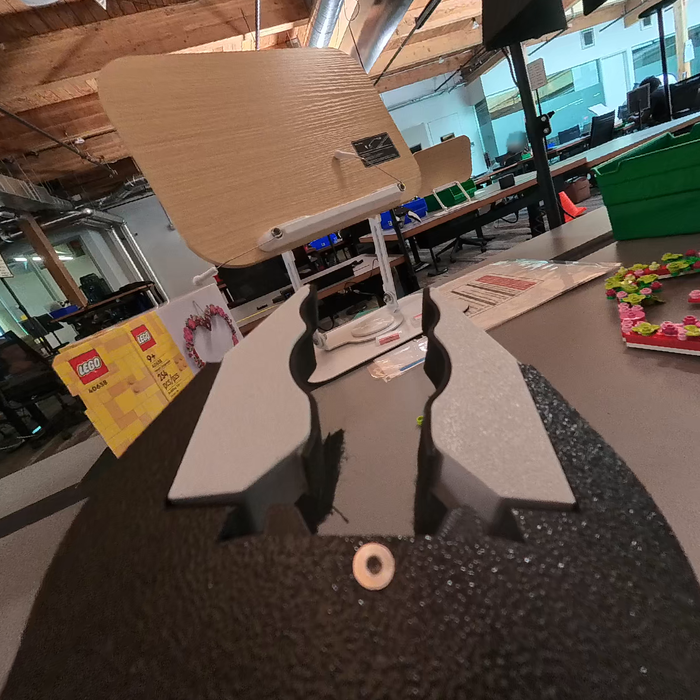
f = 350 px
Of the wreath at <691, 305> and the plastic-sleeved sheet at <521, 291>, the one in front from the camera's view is the wreath.
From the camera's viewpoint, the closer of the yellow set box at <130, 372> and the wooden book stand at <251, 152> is the yellow set box.
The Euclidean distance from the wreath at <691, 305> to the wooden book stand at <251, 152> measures 44.1 centimetres.
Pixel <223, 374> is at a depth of 9.2 centimetres.
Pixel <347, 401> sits 33.6 centimetres from the camera.
